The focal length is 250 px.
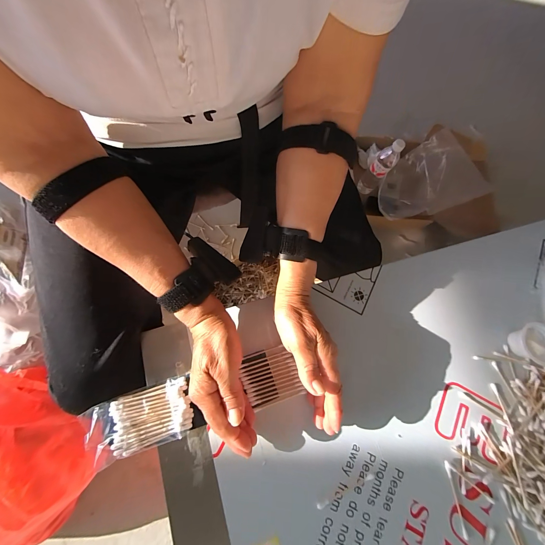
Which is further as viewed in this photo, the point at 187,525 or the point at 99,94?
the point at 187,525

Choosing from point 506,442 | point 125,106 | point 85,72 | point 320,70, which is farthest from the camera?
point 506,442

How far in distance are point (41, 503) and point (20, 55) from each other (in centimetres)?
72.6

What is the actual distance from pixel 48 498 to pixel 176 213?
0.63 m

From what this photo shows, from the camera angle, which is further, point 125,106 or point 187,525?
point 187,525

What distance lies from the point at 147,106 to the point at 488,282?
477 millimetres

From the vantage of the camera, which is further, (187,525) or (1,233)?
(1,233)

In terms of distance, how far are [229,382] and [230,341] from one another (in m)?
0.04

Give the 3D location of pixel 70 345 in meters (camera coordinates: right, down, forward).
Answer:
(-0.213, 0.077, 0.266)

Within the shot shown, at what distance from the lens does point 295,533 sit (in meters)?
0.28

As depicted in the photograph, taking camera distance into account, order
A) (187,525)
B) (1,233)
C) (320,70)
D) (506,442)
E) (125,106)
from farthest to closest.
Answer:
(1,233)
(506,442)
(187,525)
(320,70)
(125,106)

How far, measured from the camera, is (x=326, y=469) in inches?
11.69

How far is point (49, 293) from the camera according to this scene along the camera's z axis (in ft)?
0.88

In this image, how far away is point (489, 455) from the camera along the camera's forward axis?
0.31 metres

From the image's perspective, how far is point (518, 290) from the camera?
384 mm

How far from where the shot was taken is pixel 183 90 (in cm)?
16.9

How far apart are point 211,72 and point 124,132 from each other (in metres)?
0.15

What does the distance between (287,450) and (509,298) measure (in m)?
0.38

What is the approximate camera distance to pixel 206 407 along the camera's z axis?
0.796 feet

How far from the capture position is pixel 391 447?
30.9 cm

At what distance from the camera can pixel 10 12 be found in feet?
0.39

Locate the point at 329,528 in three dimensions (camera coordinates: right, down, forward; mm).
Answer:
(63, 283, 281)

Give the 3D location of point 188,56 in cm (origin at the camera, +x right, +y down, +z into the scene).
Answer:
(-5.1, -13.0, 15.3)
